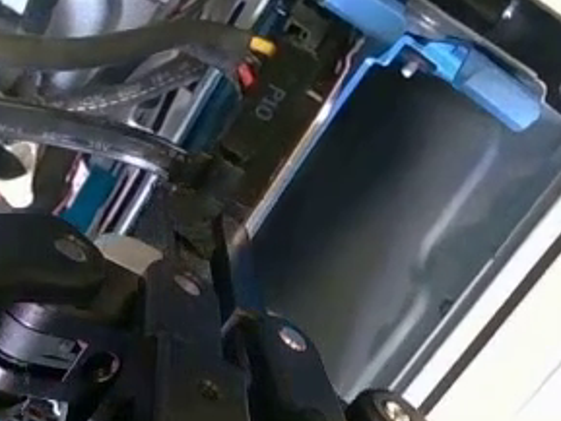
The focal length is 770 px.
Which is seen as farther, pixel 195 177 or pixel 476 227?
pixel 476 227

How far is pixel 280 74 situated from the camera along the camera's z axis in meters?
0.149

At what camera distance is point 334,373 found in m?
0.202

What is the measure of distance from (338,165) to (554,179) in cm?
11.1

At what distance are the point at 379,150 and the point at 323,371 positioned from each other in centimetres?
14.3

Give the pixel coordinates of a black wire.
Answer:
(12, 119)

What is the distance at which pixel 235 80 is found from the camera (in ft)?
0.498

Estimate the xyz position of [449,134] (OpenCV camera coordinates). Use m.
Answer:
(0.045, -0.020, 0.220)

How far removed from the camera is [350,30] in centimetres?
15.8

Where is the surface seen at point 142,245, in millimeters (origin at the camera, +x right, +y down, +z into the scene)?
(-23, 6, 128)

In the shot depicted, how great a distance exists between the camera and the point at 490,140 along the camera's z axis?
7.93 inches

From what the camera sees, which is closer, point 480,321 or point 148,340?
point 148,340

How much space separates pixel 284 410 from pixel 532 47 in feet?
0.309

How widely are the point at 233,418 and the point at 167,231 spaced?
54 mm

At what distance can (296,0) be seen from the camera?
6.04 inches

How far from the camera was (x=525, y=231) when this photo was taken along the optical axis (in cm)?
16.3

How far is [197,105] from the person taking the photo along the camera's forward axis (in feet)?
0.555
